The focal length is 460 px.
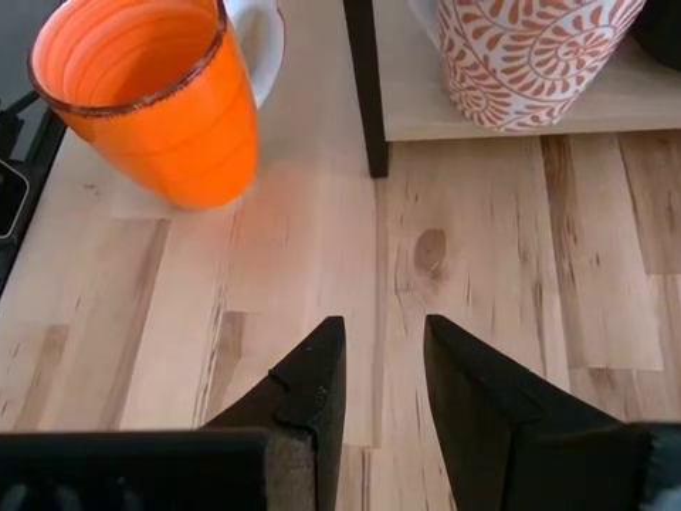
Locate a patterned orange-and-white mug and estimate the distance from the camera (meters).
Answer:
[528, 57], 0.175 meters

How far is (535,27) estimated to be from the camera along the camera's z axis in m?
0.162

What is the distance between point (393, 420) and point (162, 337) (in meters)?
0.130

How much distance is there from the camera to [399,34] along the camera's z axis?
25.8 cm

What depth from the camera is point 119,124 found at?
18.6cm

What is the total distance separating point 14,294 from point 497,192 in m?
0.288

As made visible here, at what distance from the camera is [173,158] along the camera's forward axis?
0.688ft

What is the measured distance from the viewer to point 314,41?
33.0 centimetres

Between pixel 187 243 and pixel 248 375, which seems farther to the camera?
pixel 187 243

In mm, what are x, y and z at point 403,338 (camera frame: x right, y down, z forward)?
(32, 42, 235)

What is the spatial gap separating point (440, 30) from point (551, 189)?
0.379 feet

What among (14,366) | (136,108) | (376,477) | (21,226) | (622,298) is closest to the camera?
(136,108)

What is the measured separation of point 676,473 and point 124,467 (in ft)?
0.143

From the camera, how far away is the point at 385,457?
21.3cm

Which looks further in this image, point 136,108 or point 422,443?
point 422,443

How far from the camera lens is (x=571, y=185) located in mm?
261

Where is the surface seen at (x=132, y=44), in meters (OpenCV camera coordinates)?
(-0.106, -0.107, 0.234)

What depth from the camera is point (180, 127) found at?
19.6cm
